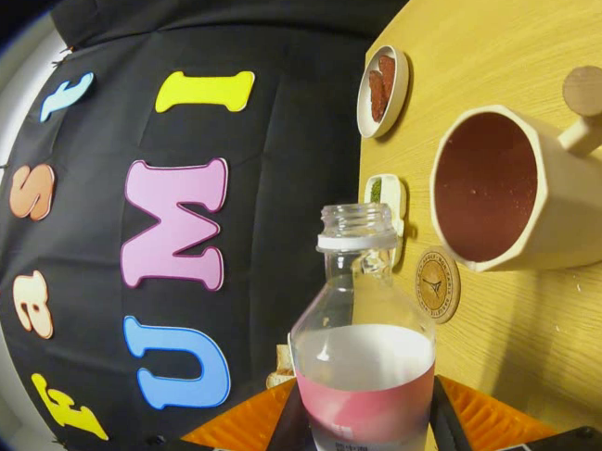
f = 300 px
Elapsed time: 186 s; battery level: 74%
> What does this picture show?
A gripper with orange fingers holds a clear bottle with a pink label over a wooden table with a cup, small dishes and a round coaster, in front of a black cloth decorated with colourful letters.
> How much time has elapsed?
186 seconds
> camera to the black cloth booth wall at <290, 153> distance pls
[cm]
77.3
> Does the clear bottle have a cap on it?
No, its top is open.
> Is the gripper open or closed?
It is closed around something.
